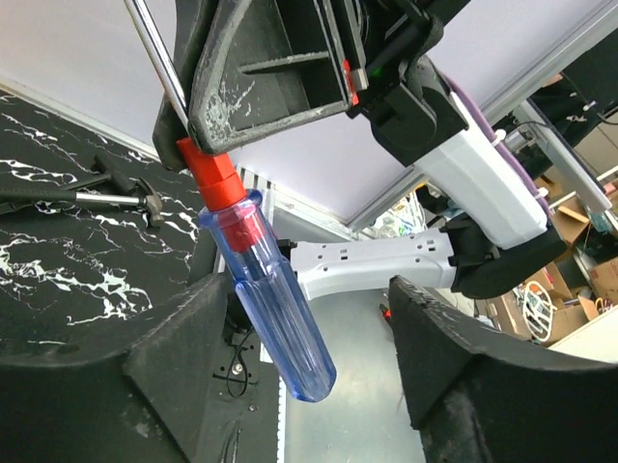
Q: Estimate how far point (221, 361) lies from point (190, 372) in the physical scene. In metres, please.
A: 0.424 meters.
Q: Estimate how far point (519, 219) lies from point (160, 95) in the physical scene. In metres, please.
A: 0.567 meters.
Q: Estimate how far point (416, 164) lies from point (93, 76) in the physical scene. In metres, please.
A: 0.556 meters.
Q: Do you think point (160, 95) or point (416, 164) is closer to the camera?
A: Point (416, 164).
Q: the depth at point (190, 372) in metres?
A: 0.104 meters.
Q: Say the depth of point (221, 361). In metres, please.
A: 0.499 meters.
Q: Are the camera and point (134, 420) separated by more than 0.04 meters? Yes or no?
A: Yes.
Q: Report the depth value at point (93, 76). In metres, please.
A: 0.600 meters.
